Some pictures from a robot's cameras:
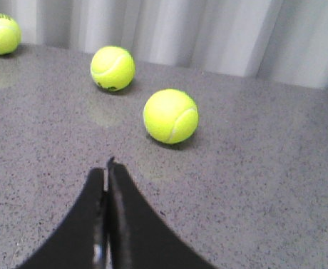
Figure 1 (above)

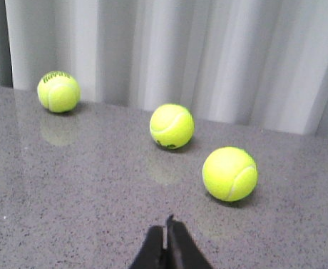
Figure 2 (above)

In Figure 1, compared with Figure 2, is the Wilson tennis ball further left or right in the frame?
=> left
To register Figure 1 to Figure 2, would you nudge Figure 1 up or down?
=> down
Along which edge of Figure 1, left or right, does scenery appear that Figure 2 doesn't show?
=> right
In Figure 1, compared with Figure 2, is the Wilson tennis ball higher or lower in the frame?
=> higher
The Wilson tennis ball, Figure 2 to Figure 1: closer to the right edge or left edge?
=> left edge
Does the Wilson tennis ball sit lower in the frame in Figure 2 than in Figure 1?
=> yes
